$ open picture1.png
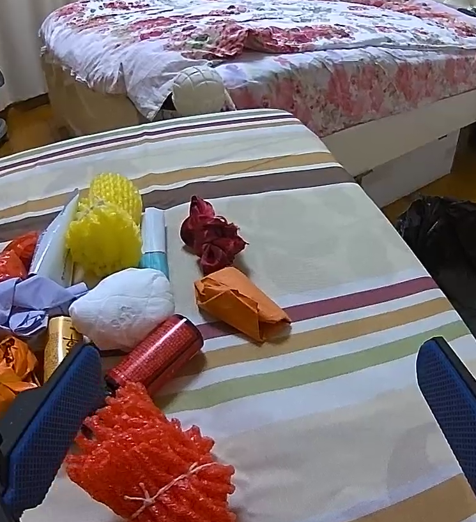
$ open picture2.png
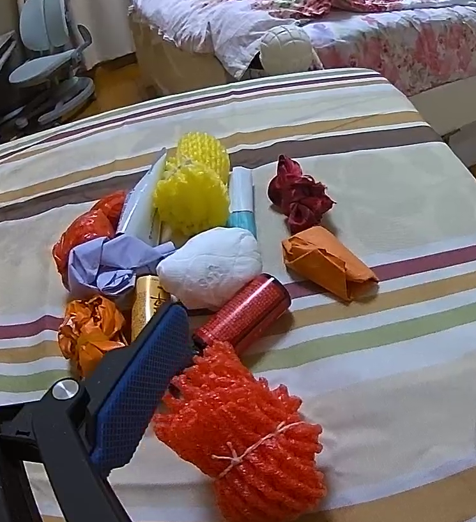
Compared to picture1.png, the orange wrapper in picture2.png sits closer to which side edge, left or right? Right
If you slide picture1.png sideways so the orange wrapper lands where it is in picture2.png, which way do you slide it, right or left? Right
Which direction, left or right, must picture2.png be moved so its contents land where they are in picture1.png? Left
